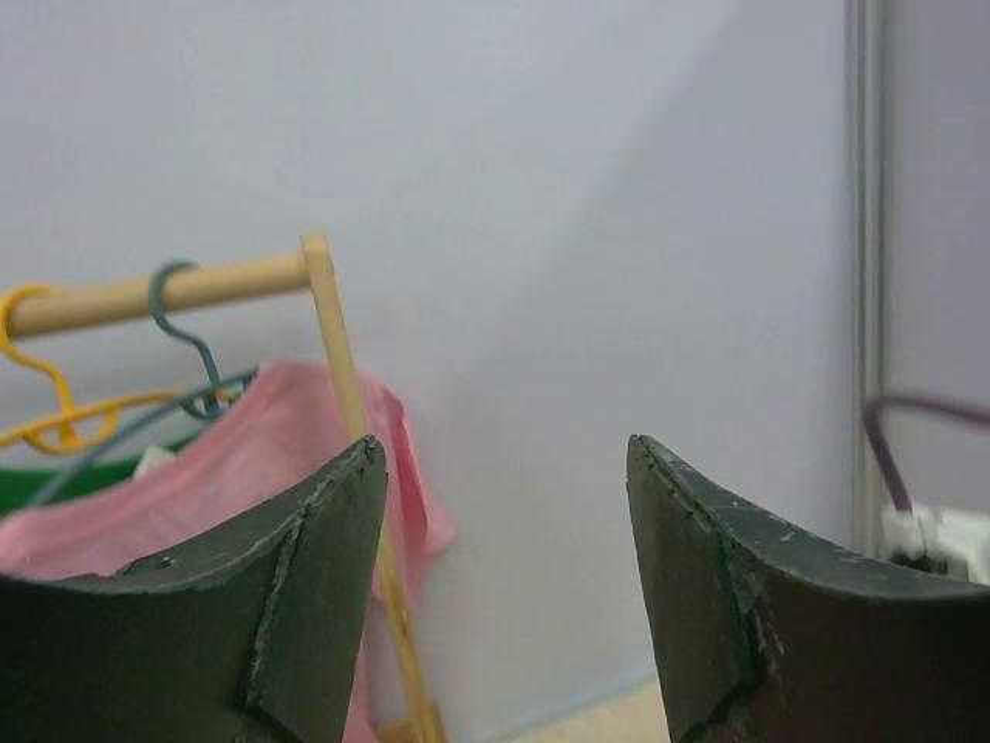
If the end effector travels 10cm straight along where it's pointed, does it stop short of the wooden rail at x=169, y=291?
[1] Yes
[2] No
[1]
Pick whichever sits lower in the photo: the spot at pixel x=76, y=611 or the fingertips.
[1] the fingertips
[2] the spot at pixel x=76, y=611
[2]
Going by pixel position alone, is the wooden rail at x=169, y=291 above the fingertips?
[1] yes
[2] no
[1]
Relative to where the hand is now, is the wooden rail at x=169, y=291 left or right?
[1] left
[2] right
[1]
